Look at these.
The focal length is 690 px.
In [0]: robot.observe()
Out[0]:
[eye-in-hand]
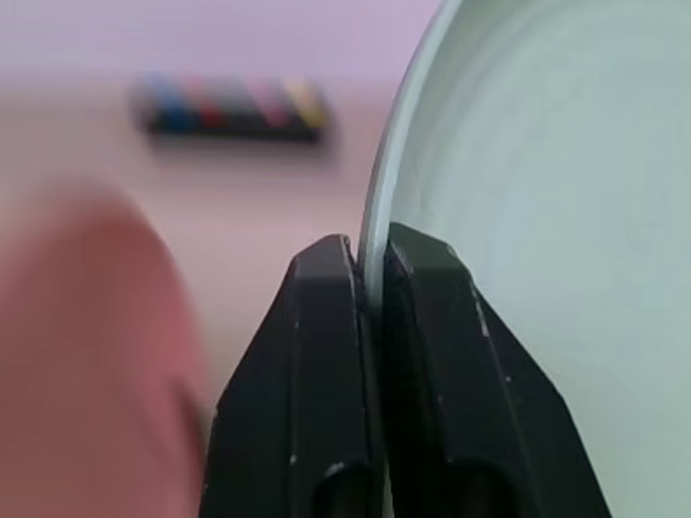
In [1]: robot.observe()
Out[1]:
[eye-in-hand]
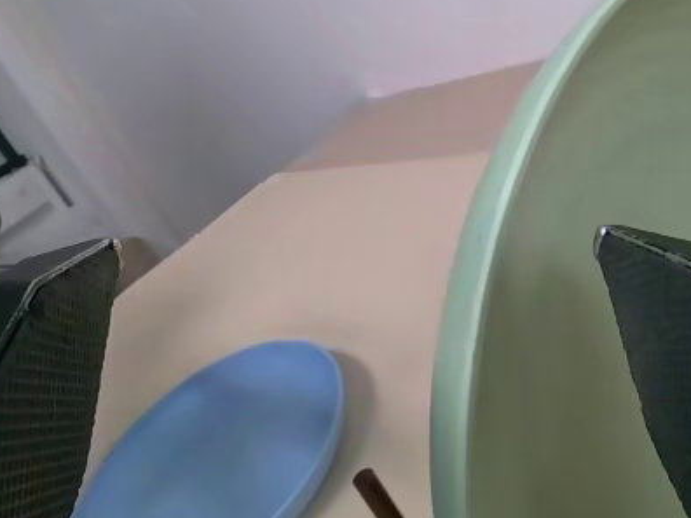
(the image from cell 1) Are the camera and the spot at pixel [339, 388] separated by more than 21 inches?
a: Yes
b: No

b: No

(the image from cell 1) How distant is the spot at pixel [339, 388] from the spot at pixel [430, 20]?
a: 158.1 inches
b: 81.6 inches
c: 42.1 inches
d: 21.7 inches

d: 21.7 inches

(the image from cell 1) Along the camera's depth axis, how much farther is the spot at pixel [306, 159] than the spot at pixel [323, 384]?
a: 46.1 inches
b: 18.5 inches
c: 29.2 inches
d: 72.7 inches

b: 18.5 inches

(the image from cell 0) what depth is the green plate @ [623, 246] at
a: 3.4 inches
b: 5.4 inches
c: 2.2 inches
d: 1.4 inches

b: 5.4 inches

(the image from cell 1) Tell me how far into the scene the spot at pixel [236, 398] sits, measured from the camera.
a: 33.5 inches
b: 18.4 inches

b: 18.4 inches

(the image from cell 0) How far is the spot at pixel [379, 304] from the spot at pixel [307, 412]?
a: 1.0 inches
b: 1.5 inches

a: 1.0 inches

